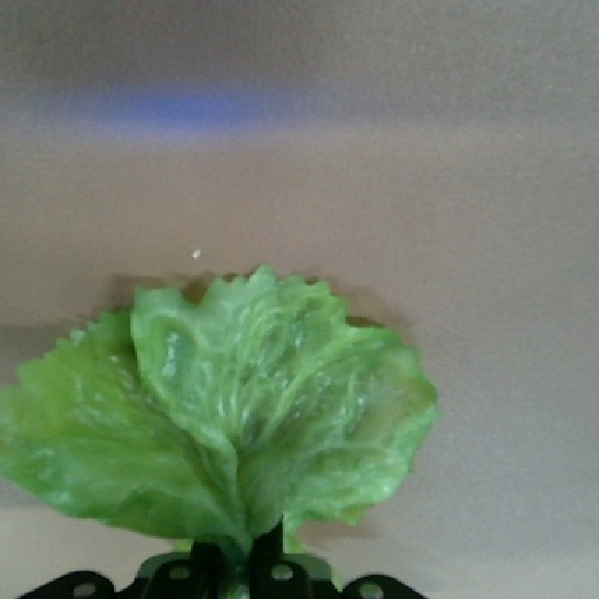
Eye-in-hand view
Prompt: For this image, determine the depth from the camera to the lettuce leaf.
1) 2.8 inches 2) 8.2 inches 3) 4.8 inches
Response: 3)

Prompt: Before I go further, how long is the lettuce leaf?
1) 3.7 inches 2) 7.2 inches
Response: 1)

